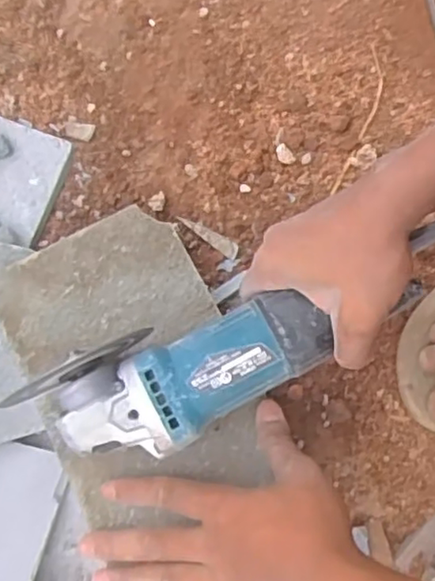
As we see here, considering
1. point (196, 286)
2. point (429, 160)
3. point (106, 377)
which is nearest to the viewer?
point (429, 160)

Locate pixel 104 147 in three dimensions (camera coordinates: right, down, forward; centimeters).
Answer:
(-10.2, -13.1, 56.4)

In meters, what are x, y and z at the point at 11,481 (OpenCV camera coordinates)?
(-0.162, 0.150, 0.521)

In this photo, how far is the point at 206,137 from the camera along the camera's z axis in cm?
54.9

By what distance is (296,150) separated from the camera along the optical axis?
0.533 m

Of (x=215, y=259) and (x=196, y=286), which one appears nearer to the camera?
(x=196, y=286)

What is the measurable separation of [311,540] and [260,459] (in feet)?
0.290

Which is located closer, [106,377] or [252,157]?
[106,377]

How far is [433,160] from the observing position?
33.9 centimetres

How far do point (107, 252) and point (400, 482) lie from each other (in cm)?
29.7

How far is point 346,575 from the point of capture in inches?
13.58

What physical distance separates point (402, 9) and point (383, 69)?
0.188ft

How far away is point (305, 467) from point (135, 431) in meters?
0.112

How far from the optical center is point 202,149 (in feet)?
1.795

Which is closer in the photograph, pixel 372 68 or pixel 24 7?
pixel 372 68

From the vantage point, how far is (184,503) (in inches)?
16.84

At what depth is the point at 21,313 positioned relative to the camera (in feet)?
1.616

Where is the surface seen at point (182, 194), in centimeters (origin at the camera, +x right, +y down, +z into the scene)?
(-3.0, -8.7, 55.4)

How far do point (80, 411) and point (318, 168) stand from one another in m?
0.283

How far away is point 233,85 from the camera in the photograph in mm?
549

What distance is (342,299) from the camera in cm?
36.7

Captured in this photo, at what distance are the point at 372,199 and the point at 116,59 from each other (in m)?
0.323

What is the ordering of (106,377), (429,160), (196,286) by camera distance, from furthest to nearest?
(196,286), (106,377), (429,160)
